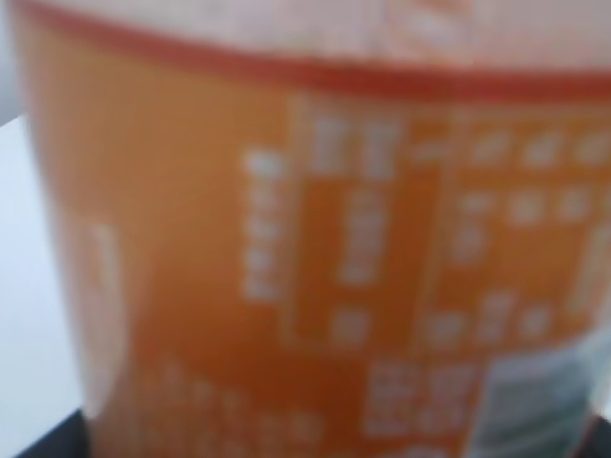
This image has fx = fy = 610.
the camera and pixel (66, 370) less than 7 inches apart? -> no
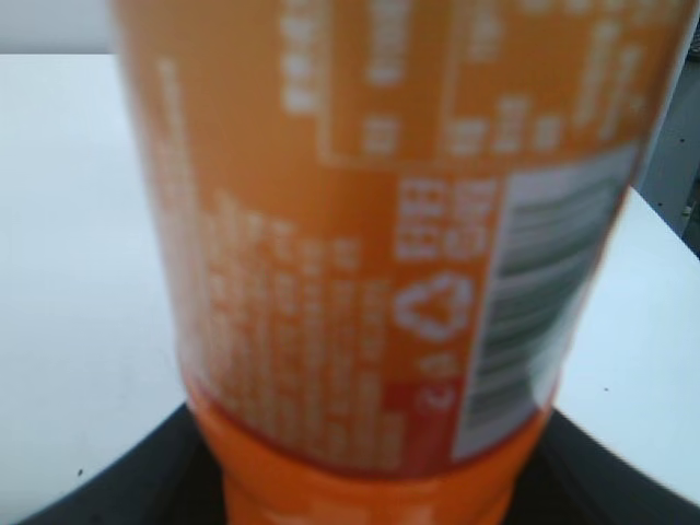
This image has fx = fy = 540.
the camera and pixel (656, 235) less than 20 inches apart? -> yes
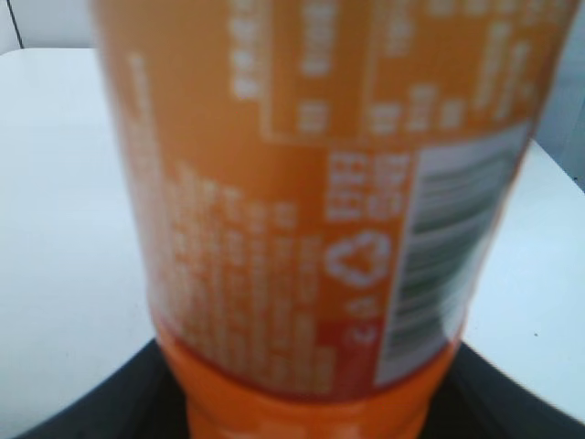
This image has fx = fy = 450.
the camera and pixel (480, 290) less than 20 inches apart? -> yes
